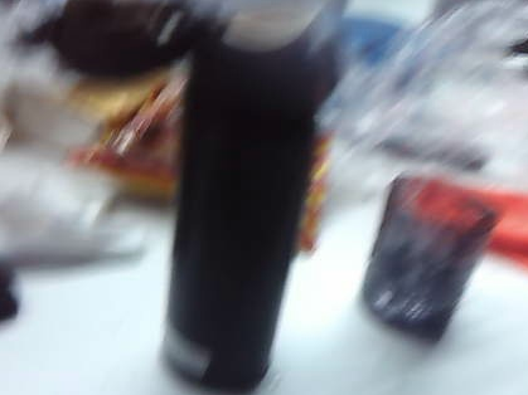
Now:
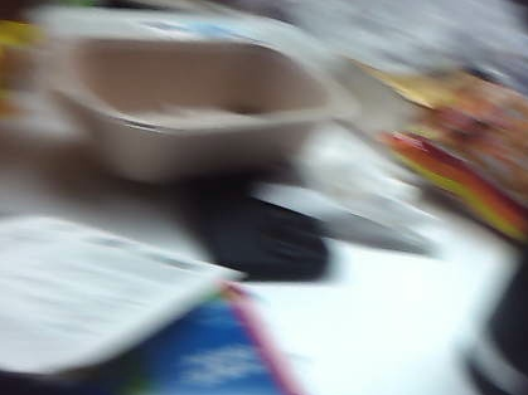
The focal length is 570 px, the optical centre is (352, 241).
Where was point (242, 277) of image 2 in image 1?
out of view
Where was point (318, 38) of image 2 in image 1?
out of view
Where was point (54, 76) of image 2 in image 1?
out of view
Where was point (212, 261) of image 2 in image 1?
out of view
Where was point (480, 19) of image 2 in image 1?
hidden
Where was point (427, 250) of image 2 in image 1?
[131, 257]
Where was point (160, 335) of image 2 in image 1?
out of view
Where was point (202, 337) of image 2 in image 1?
out of view
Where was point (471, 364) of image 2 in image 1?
[174, 355]
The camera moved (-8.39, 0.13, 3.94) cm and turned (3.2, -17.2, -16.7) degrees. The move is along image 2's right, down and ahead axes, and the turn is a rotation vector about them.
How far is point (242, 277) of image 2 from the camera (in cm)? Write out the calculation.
Match in image 1: out of view, so can't triangulate
Depth by eye ≈ 31.7 cm
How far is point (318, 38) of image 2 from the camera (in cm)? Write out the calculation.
Match in image 1: out of view, so can't triangulate
Depth by eye ≈ 50.4 cm
